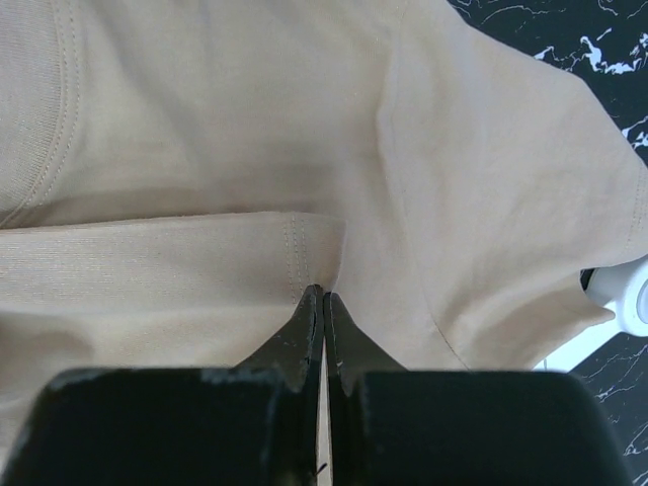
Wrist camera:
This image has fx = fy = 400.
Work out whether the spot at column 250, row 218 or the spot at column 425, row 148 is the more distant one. That would be the spot at column 425, row 148.
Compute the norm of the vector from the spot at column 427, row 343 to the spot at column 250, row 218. Somewhere around 0.134 metres.
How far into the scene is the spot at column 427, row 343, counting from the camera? Roughly 0.233 metres from the viewpoint.
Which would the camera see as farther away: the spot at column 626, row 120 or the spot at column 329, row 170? the spot at column 626, row 120
